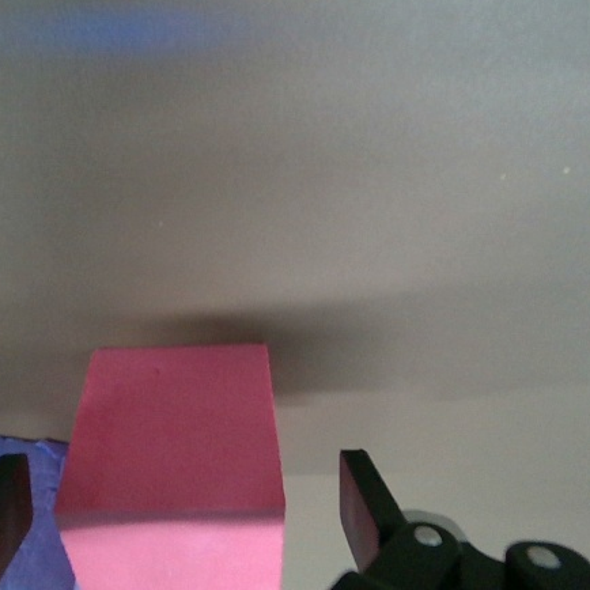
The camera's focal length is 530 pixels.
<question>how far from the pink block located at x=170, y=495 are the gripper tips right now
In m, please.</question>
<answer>Approximately 0.033m.</answer>
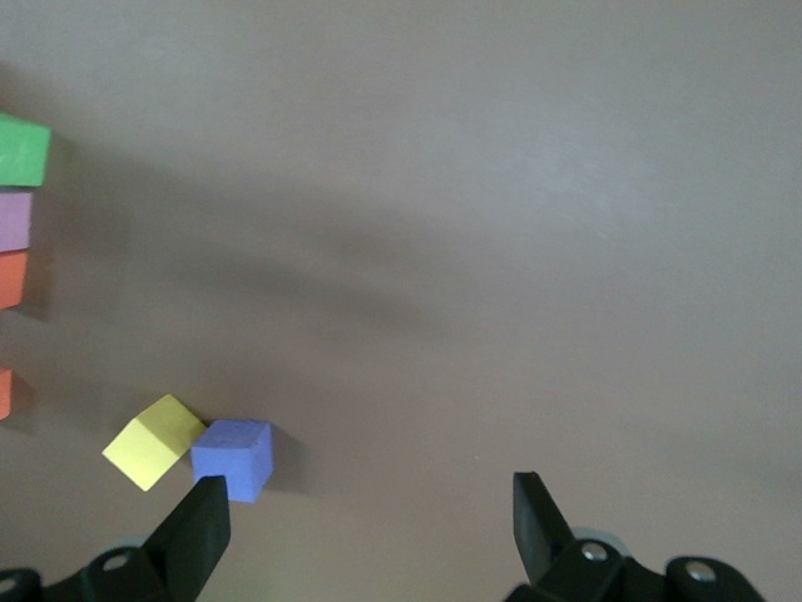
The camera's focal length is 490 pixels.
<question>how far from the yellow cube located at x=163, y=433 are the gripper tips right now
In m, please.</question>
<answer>Approximately 0.400m.</answer>
